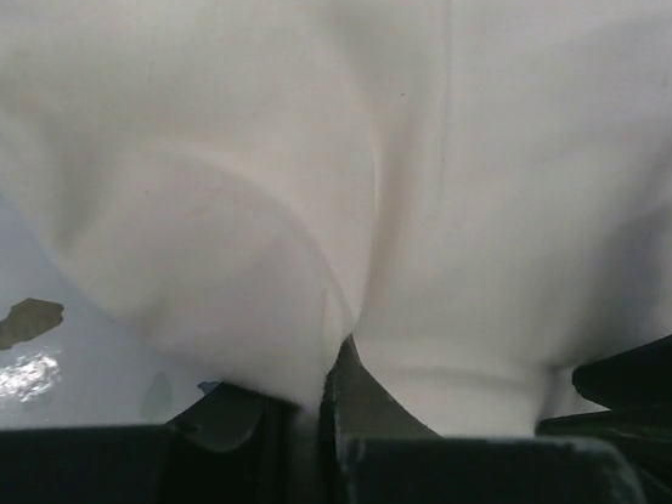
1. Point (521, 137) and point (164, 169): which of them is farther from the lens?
point (521, 137)
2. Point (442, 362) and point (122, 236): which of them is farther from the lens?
point (442, 362)
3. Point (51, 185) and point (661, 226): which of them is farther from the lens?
point (661, 226)
